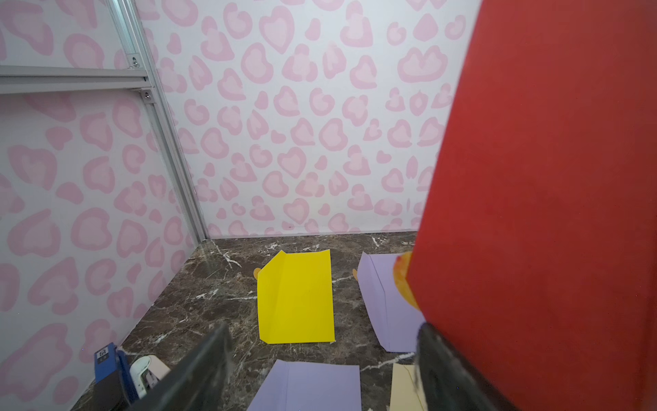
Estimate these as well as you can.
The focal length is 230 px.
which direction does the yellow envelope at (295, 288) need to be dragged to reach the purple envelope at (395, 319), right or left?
Right

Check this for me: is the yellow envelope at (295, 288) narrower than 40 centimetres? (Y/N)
Y

